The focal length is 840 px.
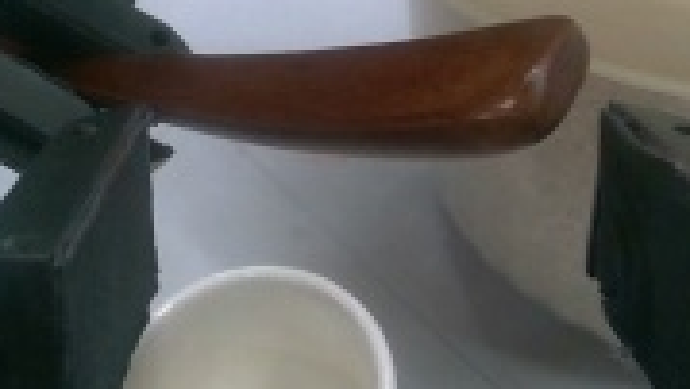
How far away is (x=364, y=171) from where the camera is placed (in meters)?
0.31

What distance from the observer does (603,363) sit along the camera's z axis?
25.6cm

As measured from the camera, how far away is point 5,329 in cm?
7.0

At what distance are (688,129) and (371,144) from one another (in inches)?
1.50

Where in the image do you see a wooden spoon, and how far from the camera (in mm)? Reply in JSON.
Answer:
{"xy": [333, 82], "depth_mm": 108}

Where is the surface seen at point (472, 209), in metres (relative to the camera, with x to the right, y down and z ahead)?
(0.036, 0.004, 0.245)

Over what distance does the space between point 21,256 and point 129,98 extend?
0.241 feet

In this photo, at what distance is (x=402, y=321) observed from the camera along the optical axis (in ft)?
0.89

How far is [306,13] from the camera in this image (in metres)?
0.38

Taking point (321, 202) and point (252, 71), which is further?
point (321, 202)

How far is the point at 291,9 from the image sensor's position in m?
0.38

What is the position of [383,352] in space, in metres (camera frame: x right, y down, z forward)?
(0.008, 0.034, 0.186)

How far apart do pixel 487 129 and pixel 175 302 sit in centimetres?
11.5

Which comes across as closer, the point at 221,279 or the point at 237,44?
the point at 221,279

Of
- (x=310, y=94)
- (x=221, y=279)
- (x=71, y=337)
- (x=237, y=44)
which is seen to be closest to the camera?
(x=71, y=337)

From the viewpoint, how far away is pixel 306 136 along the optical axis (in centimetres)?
11.7

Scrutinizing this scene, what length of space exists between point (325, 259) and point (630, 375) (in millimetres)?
101

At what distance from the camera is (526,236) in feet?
0.73
